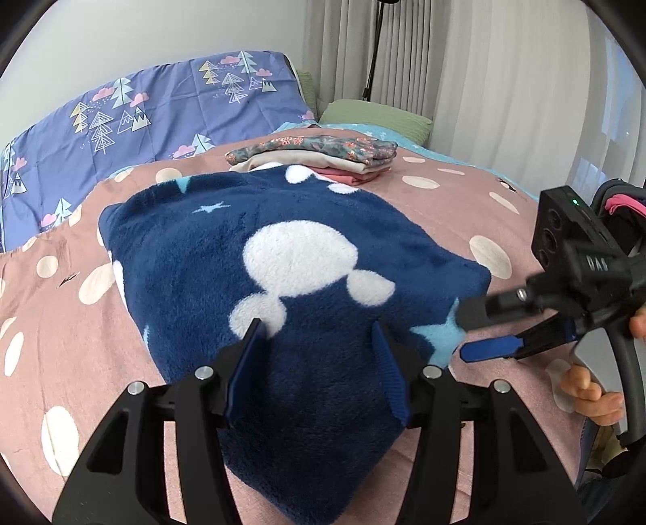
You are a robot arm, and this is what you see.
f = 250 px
Prompt: the depth at the surface at (206, 237)? Answer in a sentence.
Response: Relative to the camera, the surface at (206, 237) sits at a depth of 14.1 cm.

Prompt: Estimate the distance that separates the surface at (388, 462) and the surface at (503, 105). Answer in a sentence.
Response: The direct distance between the surface at (388, 462) and the surface at (503, 105) works out to 118.3 cm.

Prompt: how far away is the surface at (152, 180) from the camera in this shot
Answer in a sentence.
Response: From where the picture was taken, the surface at (152, 180) is about 45.8 cm away.

